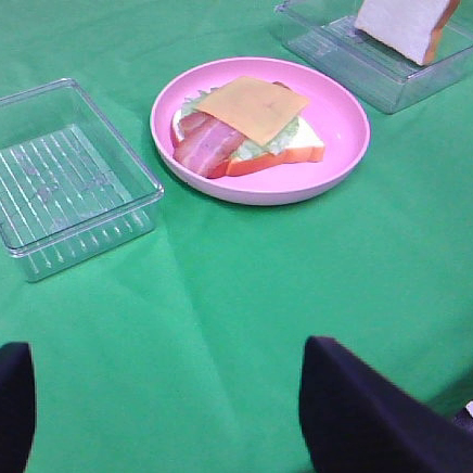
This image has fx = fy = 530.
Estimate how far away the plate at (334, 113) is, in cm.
50.6
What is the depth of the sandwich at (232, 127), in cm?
51.8
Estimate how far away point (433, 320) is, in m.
0.41
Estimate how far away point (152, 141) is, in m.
0.55
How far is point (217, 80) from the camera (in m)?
0.59
